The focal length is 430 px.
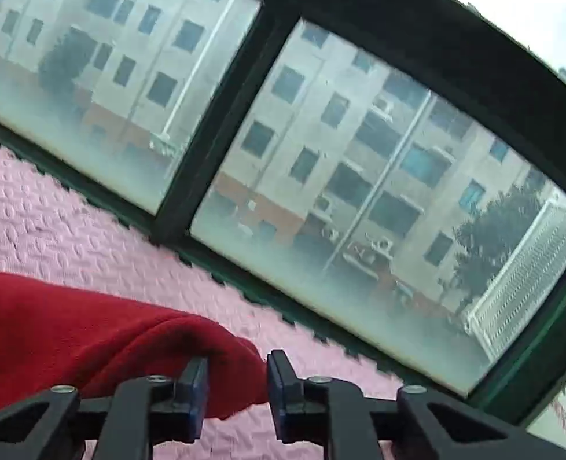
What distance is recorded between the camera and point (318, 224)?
0.647m

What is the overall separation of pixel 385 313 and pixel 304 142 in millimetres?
295

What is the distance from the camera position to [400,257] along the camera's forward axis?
0.643 meters

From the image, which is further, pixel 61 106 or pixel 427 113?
pixel 61 106

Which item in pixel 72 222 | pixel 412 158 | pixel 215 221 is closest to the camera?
pixel 72 222

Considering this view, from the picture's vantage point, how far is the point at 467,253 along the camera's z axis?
62.6 cm

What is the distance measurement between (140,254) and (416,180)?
1.340 feet

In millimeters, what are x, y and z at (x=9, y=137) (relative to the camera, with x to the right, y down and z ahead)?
(-485, -176, 649)

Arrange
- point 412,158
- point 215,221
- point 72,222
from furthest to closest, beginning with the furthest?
point 215,221
point 412,158
point 72,222

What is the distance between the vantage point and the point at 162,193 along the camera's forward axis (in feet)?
2.188

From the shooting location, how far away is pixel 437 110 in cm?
58.0

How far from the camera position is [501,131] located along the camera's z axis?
54.4 centimetres

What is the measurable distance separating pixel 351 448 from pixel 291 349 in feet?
1.650

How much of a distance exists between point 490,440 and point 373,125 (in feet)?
1.880

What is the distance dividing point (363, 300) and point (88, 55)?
605mm

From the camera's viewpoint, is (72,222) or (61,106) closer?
(72,222)

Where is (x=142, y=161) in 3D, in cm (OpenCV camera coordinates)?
(-22.4, -11.3, 66.0)

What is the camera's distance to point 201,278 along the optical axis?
59.9 centimetres

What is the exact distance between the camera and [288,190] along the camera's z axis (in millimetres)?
640

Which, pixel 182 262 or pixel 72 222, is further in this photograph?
pixel 182 262

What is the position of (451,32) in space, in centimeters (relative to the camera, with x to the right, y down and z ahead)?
(23.1, -26.6, 50.5)

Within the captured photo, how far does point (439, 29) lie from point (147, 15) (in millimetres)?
437

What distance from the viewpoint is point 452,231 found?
0.622m
